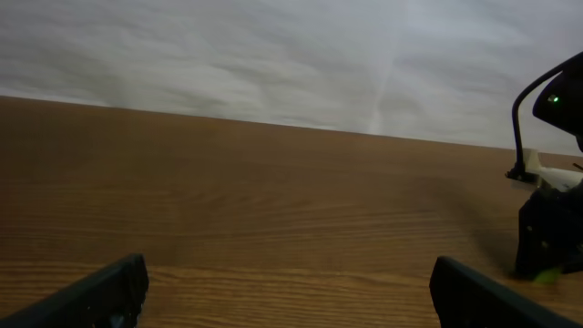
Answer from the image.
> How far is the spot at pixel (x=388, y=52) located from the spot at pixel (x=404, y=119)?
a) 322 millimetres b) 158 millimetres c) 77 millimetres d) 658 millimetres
b) 158 millimetres
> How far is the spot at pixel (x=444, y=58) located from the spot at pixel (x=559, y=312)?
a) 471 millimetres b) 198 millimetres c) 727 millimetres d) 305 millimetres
a) 471 millimetres
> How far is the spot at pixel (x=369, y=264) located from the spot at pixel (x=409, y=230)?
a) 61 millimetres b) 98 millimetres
b) 98 millimetres
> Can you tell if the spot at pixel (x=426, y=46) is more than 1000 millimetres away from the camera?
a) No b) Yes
a) No
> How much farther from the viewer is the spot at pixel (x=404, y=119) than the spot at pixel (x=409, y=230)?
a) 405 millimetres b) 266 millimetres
b) 266 millimetres
